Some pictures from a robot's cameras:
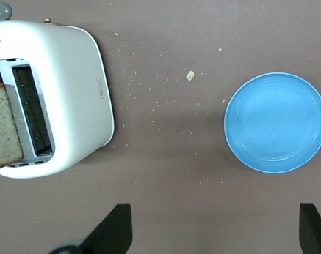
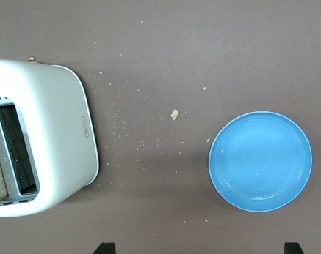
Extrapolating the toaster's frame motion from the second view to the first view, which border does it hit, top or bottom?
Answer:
top
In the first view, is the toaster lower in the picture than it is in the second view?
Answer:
no
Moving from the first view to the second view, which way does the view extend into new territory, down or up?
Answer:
up
